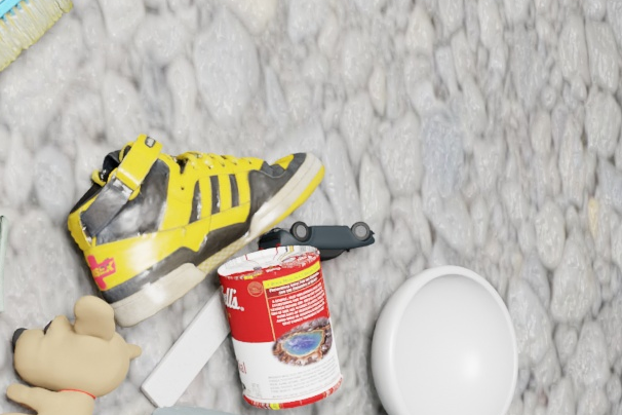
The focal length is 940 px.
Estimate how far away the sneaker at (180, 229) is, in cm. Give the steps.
Opposite edges: (114, 314), (319, 159)
True size across the line of sight ≈ 20.9 cm
Size in the image = √((319 - 114)² + (314 - 159)²) = 257 px
Distance from the camera = focal length · true size / size in the image = 940 · 20.9 / 257 = 76.4 cm
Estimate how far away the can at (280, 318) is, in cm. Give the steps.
Opposite edges: (265, 249), (295, 407)
True size across the line of sight ≈ 13.6 cm
Size in the image = √((295 - 265)² + (407 - 249)²) = 161 px
Distance from the camera = focal length · true size / size in the image = 940 · 13.6 / 161 = 79.4 cm
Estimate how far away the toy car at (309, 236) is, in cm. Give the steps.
Opposite edges: (257, 241), (374, 240)
True size across the line of sight ≈ 10.7 cm
Size in the image = √((374 - 257)² + (241 - 240)²) = 117 px
Distance from the camera = focal length · true size / size in the image = 940 · 10.7 / 117 = 86.0 cm
